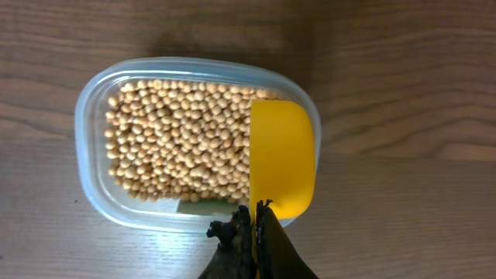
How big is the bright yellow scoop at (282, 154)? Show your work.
True size ~ 5.6 cm
Edges: (282, 101), (282, 218)
Size in the image = 218 - 101 = 117 px
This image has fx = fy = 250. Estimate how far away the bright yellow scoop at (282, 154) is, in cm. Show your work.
Distance from the camera = focal length * true size / size in the image = 250 * 5.6 / 117 = 12.0 cm
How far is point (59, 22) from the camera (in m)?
0.206
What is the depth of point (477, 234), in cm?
28.7
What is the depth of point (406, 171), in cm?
26.0
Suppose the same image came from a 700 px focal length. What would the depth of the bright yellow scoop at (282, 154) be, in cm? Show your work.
Distance from the camera = focal length * true size / size in the image = 700 * 5.6 / 117 = 33.5 cm
